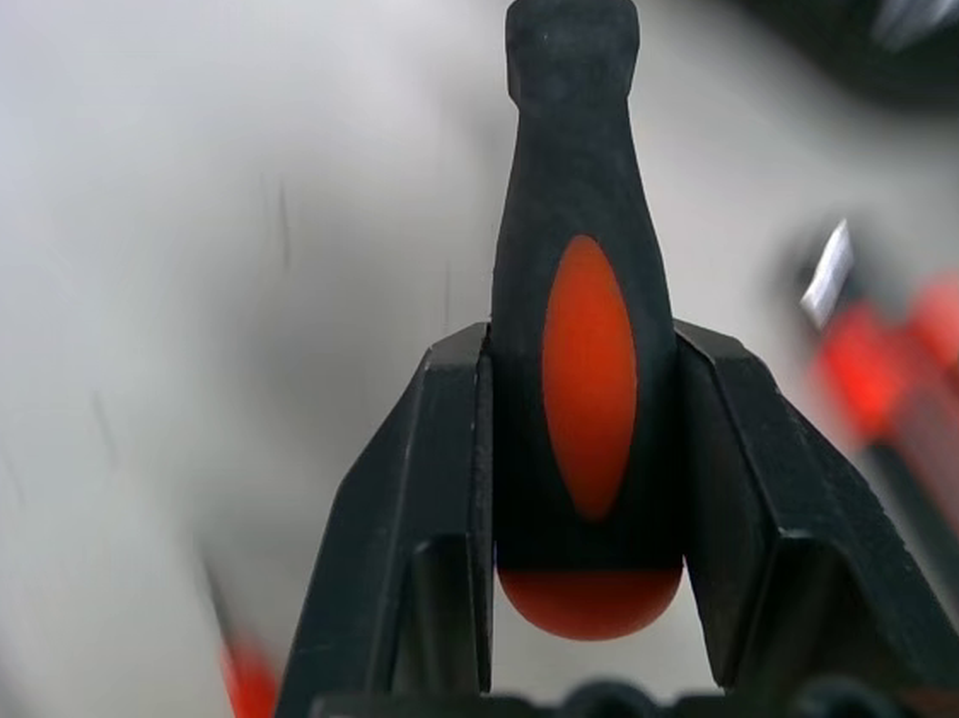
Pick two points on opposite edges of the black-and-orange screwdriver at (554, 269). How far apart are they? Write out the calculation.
Actual size ≈ 2.0 cm
Endpoints: (495, 272), (662, 266)
Size in the image = √((662 − 495)² + (272 − 266)²) = 167 px
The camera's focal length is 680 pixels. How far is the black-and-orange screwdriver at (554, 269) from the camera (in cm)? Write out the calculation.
Distance = focal length × actual size ÷ size in the image = 680 × 2.0 ÷ 167 = 8.1 cm
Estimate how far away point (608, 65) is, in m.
0.09
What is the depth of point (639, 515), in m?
0.07
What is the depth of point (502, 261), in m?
0.08
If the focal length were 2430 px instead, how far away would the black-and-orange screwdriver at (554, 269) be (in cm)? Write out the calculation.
Distance = focal length × actual size ÷ size in the image = 2430 × 2.0 ÷ 167 = 29.1 cm
